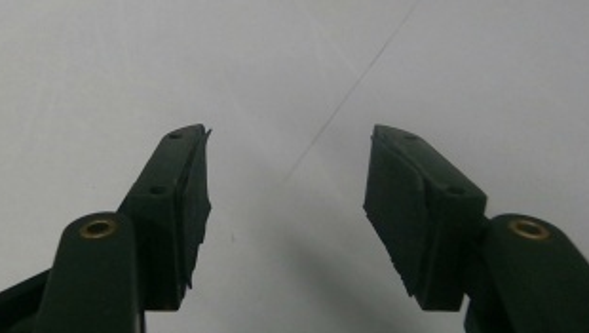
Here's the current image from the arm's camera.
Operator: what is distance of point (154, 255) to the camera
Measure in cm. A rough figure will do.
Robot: about 7 centimetres
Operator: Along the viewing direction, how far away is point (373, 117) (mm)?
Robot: about 161 millimetres
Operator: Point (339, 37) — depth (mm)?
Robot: about 183 millimetres
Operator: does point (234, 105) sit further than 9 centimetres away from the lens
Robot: yes
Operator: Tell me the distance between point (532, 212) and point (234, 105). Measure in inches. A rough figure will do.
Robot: about 4 inches
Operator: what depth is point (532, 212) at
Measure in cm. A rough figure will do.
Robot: about 14 centimetres
